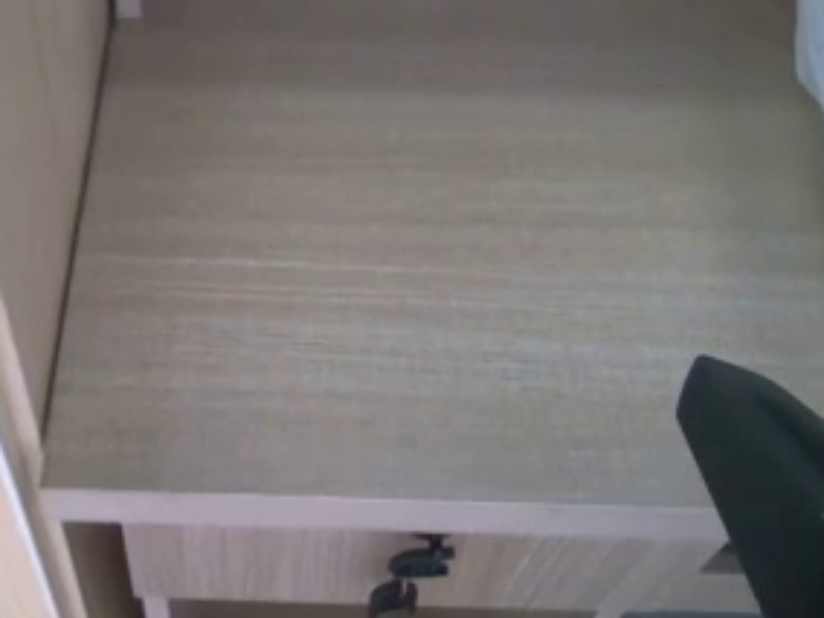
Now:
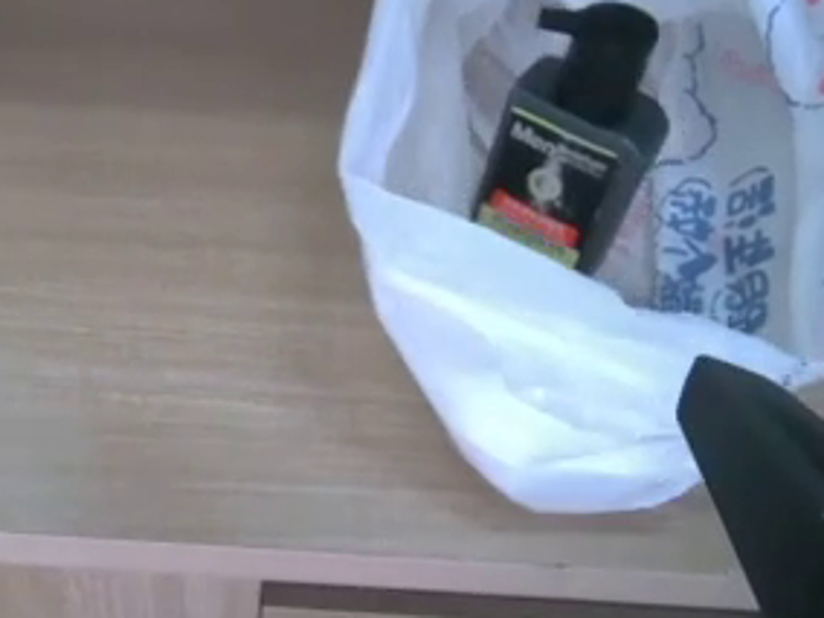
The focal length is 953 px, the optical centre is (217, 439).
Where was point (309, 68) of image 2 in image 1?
[664, 51]
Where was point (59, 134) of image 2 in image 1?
[451, 121]
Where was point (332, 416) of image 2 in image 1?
[814, 385]
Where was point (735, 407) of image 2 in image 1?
on the gripper
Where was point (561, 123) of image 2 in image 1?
out of view
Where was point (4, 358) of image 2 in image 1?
[483, 338]
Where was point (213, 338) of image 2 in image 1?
[674, 313]
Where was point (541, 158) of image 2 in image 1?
out of view
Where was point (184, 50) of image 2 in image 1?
[539, 37]
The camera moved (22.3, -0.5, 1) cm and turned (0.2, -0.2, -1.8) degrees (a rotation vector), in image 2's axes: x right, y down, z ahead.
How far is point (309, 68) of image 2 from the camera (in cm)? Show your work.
In image 1: (664, 51)
Lens distortion: small
Without the rotation = (664, 51) rotated by (-0.2, 0.2, 1.8) degrees = (679, 69)
Shift in x = 679 - 309 = 370 px
Pixels from centre = 679 - 217 = 462 px
Depth = (focal length · move right - pixels from centre · move ahead) / shift = (953 · 22.3 - 462 · 1) / 370 = (21251.9 - 462) / 370 = 20789.9 / 370 = 56.2 cm
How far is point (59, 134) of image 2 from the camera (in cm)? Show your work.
In image 1: (451, 121)
Lens distortion: small
Without the rotation = (451, 121) rotated by (-0.2, 0.2, 1.8) degrees = (464, 132)
Shift in x = 464 - 59 = 405 px
Pixels from centre = 464 - 217 = 247 px
Depth = (focal length · move right - pixels from centre · move ahead) / shift = (953 · 22.3 - 247 · 1) / 405 = (21251.9 - 247) / 405 = 21004.9 / 405 = 51.9 cm
